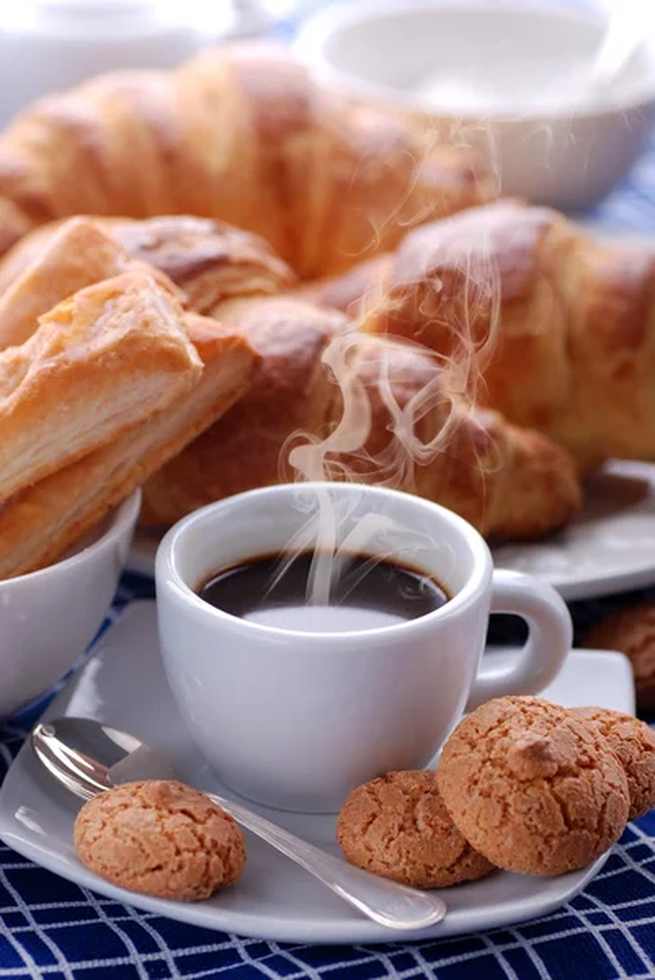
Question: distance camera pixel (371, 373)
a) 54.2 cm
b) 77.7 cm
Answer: a

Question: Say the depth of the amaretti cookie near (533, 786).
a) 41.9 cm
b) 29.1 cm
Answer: a

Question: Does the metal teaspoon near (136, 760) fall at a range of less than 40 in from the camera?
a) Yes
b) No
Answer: a

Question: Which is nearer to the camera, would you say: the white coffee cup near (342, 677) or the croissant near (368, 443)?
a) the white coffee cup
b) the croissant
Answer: a

